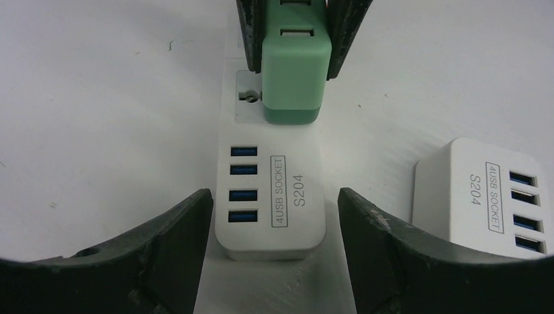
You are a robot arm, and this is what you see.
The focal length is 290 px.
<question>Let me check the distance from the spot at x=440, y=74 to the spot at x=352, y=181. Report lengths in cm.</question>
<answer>Looks like 10.6 cm.</answer>
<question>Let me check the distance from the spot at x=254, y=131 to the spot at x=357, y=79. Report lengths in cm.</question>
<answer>Looks like 9.5 cm.</answer>
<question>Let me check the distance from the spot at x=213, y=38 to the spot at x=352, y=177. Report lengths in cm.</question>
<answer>Looks like 13.9 cm.</answer>
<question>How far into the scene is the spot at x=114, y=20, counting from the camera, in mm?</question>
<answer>Looks like 215 mm.</answer>
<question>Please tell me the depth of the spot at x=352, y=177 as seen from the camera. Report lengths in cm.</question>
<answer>16.7 cm or so.</answer>
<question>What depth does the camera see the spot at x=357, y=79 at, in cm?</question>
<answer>About 19.8 cm from the camera.</answer>
